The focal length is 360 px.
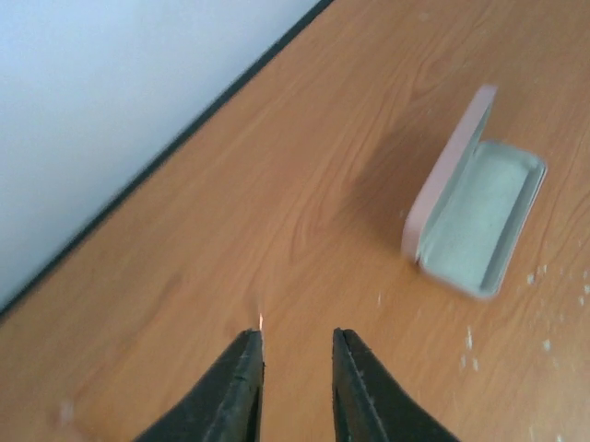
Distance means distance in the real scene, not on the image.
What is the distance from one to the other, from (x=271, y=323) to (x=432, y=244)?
16.7 cm

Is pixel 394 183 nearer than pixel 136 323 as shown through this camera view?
No

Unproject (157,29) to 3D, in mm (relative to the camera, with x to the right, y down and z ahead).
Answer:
(-139, -199, 368)

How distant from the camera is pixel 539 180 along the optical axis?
351 mm

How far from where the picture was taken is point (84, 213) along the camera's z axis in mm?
408

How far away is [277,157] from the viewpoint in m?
0.41

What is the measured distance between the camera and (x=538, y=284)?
0.31m

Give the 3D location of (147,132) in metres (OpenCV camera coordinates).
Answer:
(-0.170, -0.106, 0.422)

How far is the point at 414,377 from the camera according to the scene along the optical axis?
0.951 ft

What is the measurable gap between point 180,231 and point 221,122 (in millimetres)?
150

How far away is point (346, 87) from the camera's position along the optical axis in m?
0.44

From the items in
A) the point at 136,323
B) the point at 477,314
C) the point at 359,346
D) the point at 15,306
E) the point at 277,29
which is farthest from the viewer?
the point at 277,29

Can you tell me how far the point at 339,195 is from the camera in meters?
0.38

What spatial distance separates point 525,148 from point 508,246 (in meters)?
0.12

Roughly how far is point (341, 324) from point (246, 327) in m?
0.09

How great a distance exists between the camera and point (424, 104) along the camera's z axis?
16.44 inches

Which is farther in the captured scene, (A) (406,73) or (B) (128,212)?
(A) (406,73)

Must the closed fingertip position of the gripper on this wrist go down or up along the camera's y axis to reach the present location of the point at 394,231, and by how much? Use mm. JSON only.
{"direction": "up", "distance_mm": 26}

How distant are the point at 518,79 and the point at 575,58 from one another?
0.07 meters

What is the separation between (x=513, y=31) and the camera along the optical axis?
0.46 m

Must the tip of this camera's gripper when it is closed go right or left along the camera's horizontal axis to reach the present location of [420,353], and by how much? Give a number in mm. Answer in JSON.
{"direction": "right", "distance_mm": 106}

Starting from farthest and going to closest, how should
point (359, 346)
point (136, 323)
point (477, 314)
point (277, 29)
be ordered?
point (277, 29) > point (136, 323) > point (477, 314) > point (359, 346)

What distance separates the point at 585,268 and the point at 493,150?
14.0cm

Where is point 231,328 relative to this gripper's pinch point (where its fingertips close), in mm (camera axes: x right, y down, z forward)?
(-55, 61, 230)

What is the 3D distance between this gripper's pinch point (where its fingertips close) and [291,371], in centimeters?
22.7

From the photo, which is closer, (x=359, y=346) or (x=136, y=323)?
(x=359, y=346)

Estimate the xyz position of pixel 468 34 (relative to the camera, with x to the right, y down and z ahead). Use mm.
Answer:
(229, -243, 463)
